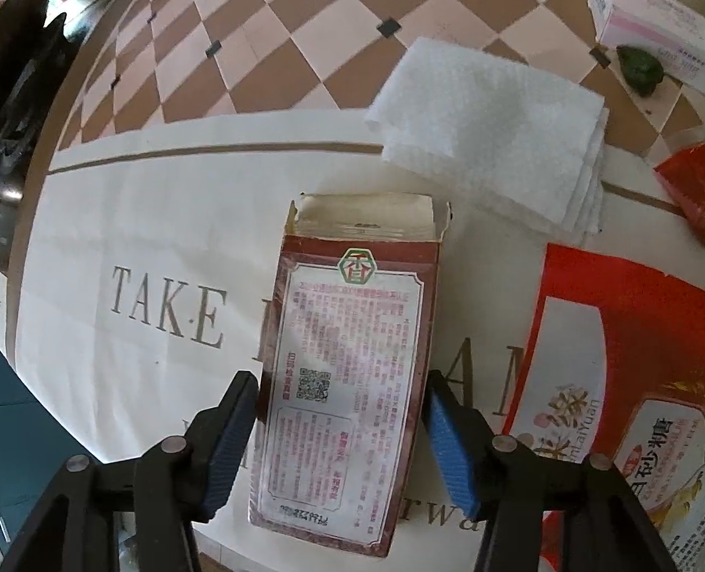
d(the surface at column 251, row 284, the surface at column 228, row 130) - 8 cm.
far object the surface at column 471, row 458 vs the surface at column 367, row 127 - The surface at column 367, row 127.
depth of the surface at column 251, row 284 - 14 cm.
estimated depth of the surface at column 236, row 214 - 15 cm.
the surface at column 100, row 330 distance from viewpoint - 17 cm.
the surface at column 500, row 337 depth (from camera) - 11 cm.
